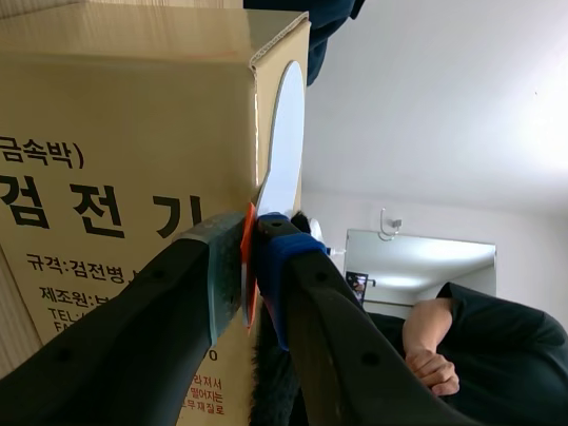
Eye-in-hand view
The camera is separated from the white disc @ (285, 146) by 0.5 feet.
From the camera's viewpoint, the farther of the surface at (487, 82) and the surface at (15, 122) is the surface at (487, 82).
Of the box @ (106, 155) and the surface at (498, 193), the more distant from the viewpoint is the surface at (498, 193).
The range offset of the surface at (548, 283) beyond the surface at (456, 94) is 2.6 feet.
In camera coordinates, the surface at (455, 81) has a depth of 4.4 feet.
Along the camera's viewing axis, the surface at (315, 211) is 8.3 feet out.
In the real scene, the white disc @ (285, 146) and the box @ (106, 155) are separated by 0.2 feet, point to point.
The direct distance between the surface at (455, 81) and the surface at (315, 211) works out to 4.4 feet.
